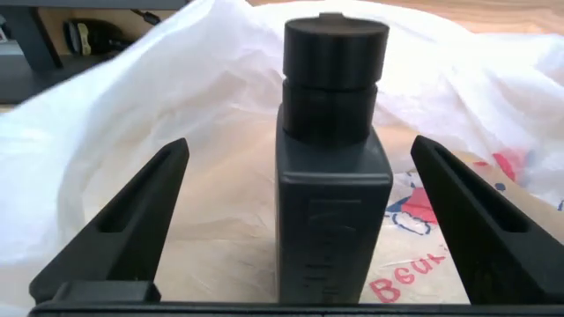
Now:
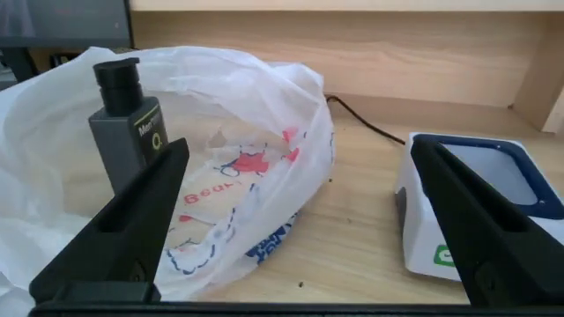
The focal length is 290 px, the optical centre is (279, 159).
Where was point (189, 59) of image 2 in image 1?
hidden
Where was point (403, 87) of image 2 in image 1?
hidden
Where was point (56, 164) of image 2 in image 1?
hidden
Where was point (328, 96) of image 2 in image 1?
hidden
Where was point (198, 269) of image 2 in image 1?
out of view
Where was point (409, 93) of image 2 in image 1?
hidden
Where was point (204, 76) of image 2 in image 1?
hidden
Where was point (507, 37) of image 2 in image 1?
out of view
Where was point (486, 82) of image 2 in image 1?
out of view
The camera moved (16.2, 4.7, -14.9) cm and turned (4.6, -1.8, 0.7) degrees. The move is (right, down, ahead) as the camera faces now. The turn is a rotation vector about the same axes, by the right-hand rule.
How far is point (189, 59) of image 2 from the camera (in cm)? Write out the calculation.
Match in image 1: hidden, so can't triangulate
Depth by eye ≈ 35.2 cm
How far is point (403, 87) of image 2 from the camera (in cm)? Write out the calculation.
Match in image 1: hidden, so can't triangulate
Depth by eye ≈ 55.0 cm
